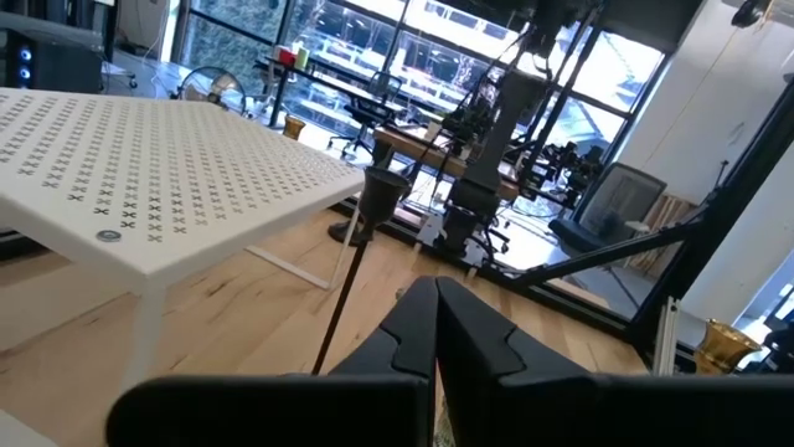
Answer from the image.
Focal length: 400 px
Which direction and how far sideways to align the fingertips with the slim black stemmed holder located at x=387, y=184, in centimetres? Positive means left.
2
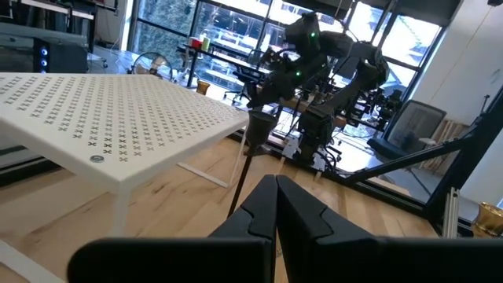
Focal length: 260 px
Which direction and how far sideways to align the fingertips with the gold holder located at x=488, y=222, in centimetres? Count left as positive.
-23
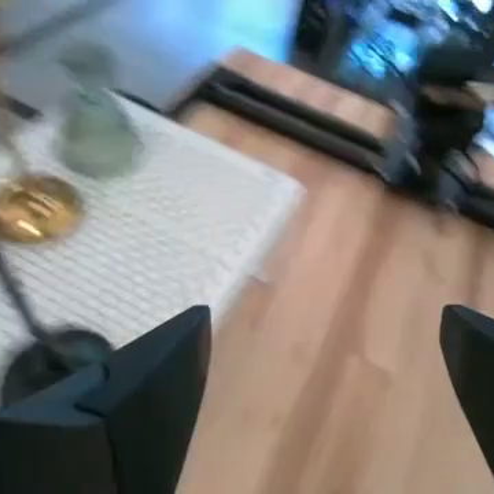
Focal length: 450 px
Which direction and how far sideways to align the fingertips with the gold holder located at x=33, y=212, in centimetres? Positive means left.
20
